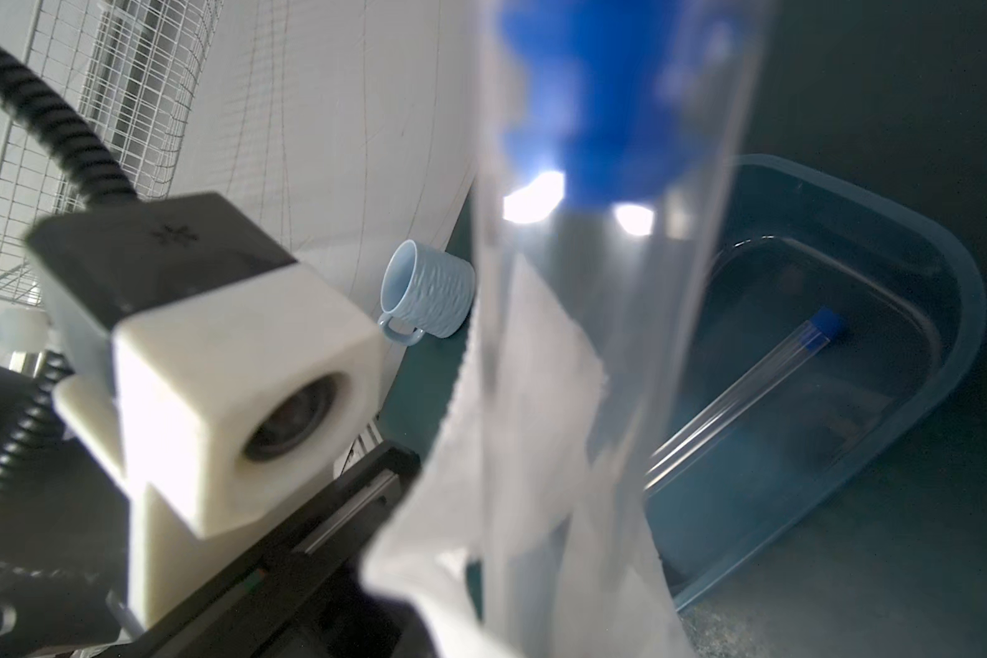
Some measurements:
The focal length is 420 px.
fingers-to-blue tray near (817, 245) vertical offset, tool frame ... 3.5 cm up
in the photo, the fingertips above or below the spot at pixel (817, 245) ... below
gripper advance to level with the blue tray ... 18.5 cm
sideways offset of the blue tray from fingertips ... 18.5 cm to the right
